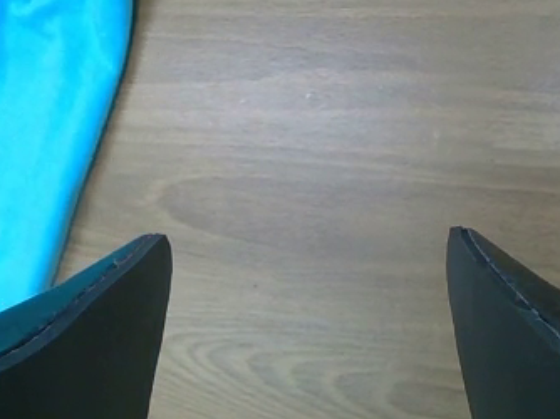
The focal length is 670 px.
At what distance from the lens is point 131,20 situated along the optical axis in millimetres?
317

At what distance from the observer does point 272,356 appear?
295 mm

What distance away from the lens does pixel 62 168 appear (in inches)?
12.94

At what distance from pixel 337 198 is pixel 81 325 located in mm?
187

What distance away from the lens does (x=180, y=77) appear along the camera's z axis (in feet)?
1.007

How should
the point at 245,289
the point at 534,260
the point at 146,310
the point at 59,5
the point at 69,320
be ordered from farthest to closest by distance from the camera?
the point at 59,5
the point at 245,289
the point at 534,260
the point at 146,310
the point at 69,320

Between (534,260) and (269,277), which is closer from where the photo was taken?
(534,260)

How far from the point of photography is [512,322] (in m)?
0.097

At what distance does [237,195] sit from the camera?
0.298 m

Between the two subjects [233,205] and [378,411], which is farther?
[233,205]

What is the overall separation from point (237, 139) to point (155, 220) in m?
0.057

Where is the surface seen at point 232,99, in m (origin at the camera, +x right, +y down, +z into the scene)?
(-0.021, -0.049, 0.296)

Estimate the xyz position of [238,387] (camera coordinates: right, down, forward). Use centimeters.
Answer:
(-1.8, 7.9, 30.3)

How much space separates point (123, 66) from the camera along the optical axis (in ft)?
1.047

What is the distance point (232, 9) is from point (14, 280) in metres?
0.177

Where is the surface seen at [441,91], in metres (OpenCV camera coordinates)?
(0.064, -0.047, 0.257)

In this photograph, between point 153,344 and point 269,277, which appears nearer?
point 153,344

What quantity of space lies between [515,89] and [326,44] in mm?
81

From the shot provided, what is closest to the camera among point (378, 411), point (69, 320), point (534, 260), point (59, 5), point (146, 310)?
point (69, 320)

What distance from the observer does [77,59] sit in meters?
0.322

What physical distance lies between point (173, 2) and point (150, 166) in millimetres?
77

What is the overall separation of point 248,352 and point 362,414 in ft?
0.186

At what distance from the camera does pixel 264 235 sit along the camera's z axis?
293 mm
